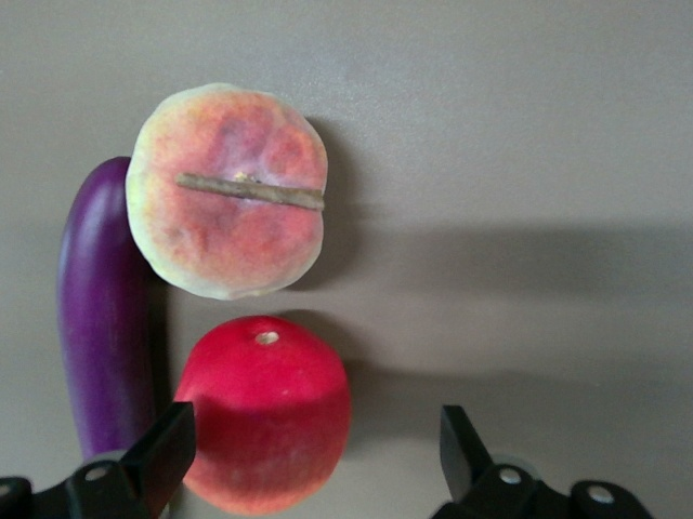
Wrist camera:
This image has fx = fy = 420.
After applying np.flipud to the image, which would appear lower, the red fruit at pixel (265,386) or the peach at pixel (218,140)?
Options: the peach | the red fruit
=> the peach
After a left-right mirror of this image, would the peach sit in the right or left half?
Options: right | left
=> right
